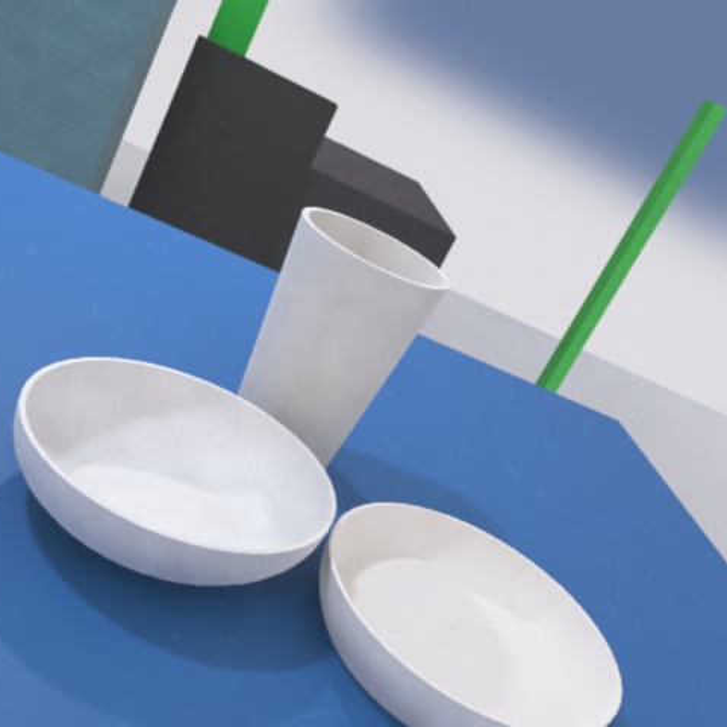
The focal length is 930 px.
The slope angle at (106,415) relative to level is 44°.
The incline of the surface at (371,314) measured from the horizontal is 84°.
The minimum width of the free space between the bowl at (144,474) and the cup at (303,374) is 19 mm.
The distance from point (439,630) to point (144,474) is 138 mm.
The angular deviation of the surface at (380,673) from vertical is 14°.
